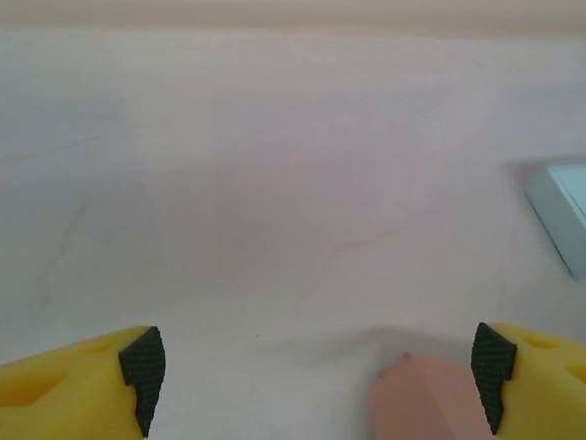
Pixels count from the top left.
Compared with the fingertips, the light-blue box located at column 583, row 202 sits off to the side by 253 millimeters right.
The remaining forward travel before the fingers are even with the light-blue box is 264 millimeters.
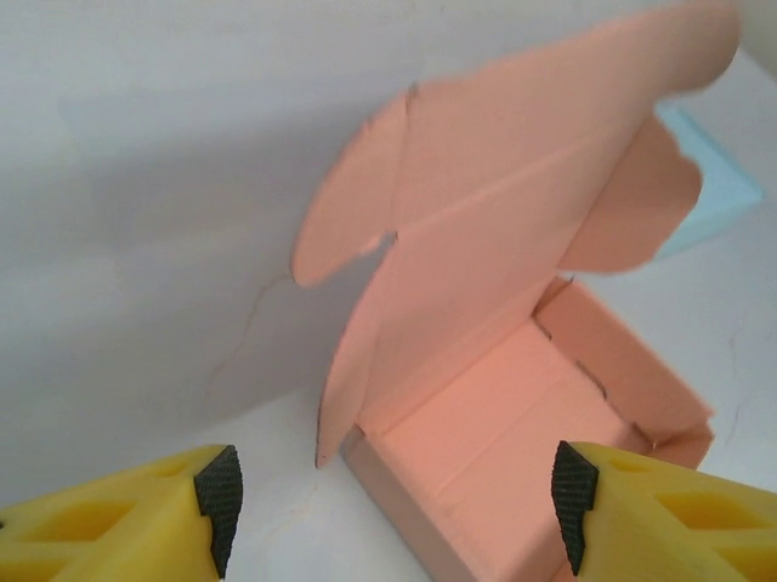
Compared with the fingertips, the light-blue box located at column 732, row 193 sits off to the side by 252 millimeters right.
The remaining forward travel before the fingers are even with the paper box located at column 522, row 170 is 79 millimeters.
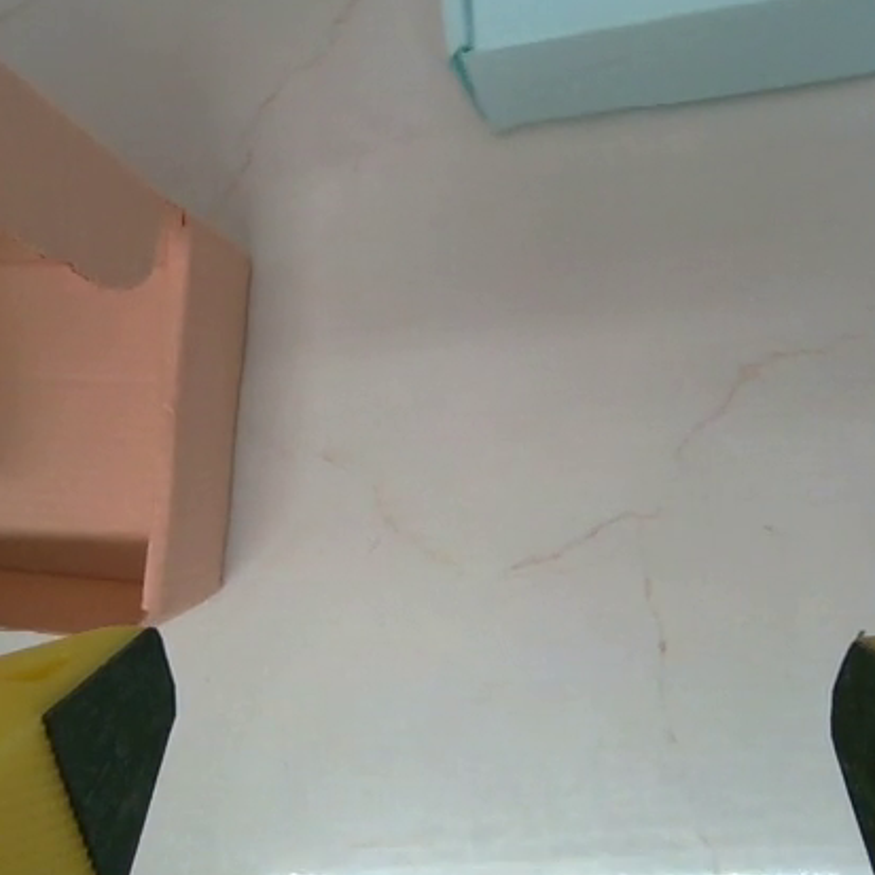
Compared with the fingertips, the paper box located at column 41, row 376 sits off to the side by 149 millimeters left.
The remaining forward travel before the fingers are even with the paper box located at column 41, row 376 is 169 millimeters.
